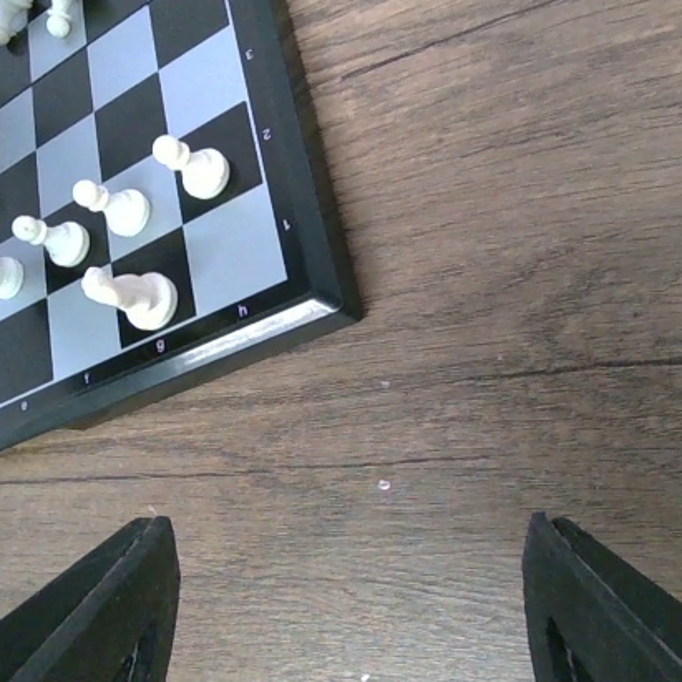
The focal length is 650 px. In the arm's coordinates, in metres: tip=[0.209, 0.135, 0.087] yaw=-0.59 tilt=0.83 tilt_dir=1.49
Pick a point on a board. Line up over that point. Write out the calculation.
Board: at (178, 48)
Spot straight below the gripper: (494, 533)
Offset right in the picture ≈ -0.096 m
Offset up in the picture ≈ 0.160 m
Picture right, in the arm's axes = (cos(yaw), sin(yaw)) = (cos(-0.59), sin(-0.59)) = (0.831, -0.556)
Picture up, in the arm's axes = (-sin(yaw), cos(yaw)) = (0.556, 0.831)
Move = offset right × picture right + offset up × picture up = -0.096 × (0.831, -0.556) + 0.160 × (0.556, 0.831) = (0.009, 0.186) m
Target = tip + move = (0.209, 0.135) + (0.009, 0.186) = (0.218, 0.321) m
Length of the move = √(0.009² + 0.186²) = 0.186 m
Lined up before moving (within 0.02 m)? 0.186 ≥ 0.02, so no
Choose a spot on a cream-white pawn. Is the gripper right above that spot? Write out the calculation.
Cream-white pawn: at (148, 297)
Spot straight below the gripper: (494, 533)
Offset right in the picture ≈ -0.093 m
Offset up in the picture ≈ 0.065 m
Picture right, in the arm's axes = (cos(yaw), sin(yaw)) = (cos(-0.59), sin(-0.59)) = (0.831, -0.556)
Picture up, in the arm's axes = (-sin(yaw), cos(yaw)) = (0.556, 0.831)
Move = offset right × picture right + offset up × picture up = -0.093 × (0.831, -0.556) + 0.065 × (0.556, 0.831) = (-0.041, 0.106) m
Target = tip + move = (0.209, 0.135) + (-0.041, 0.106) = (0.168, 0.241) m
Length of the move = √((-0.041)² + 0.106²) = 0.114 m
Lined up (within 0.02 m)? 0.114 ≥ 0.02, so no
